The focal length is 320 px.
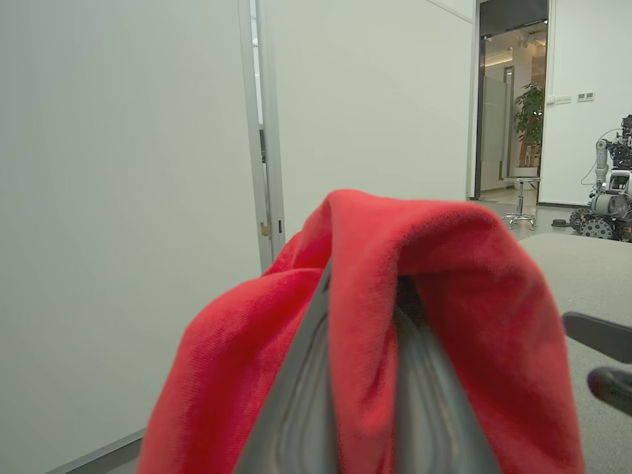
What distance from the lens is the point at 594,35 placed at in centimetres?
291.5

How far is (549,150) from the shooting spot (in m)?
3.547

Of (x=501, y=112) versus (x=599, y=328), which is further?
(x=501, y=112)

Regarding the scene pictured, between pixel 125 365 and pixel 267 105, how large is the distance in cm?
67.6

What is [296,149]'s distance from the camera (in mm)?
888

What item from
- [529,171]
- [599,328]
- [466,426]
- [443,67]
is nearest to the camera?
[466,426]

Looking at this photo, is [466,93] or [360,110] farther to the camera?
[466,93]

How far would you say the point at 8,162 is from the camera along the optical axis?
0.573 meters

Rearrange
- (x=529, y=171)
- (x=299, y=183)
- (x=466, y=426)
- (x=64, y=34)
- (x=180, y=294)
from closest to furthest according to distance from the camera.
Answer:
(x=466, y=426)
(x=64, y=34)
(x=180, y=294)
(x=299, y=183)
(x=529, y=171)

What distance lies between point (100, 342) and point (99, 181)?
324 mm

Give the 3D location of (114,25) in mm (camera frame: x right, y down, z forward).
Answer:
(-380, -400, 621)

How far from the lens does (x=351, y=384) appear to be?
0.061 metres

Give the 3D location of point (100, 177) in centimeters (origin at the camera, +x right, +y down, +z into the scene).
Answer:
(-41.2, -11.5, 65.6)

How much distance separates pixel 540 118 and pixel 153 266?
451.9 cm

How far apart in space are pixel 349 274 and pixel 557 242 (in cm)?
123.6

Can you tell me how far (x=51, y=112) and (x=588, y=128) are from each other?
4427 millimetres

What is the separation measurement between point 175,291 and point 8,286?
0.920 ft

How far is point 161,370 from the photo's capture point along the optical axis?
2.549ft

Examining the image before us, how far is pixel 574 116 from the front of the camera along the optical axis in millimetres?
3238

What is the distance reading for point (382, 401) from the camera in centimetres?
6.0

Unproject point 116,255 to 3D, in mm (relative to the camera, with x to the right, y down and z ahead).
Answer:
(-399, 37, 694)

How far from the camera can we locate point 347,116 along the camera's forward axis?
969 millimetres

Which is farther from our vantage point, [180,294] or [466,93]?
[466,93]
